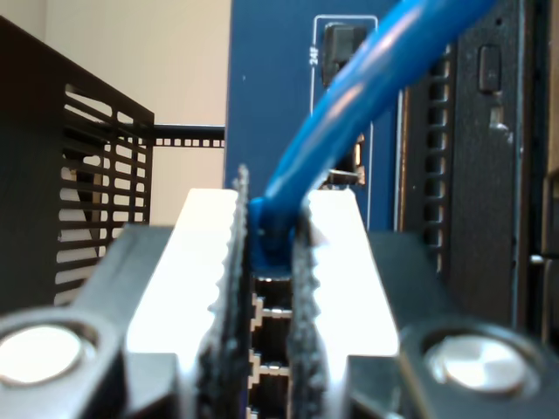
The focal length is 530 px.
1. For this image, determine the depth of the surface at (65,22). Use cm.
I'd estimate 171.8 centimetres.
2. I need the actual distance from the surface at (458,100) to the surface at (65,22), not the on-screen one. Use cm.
Somewhere around 184.6 centimetres.
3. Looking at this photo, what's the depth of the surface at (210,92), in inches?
The camera is 64.7 inches from the surface at (210,92).
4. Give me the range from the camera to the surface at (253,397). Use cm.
Roughly 13.8 centimetres from the viewpoint.
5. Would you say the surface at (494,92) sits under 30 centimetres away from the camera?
yes
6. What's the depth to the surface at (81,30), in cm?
About 170.5 centimetres from the camera.
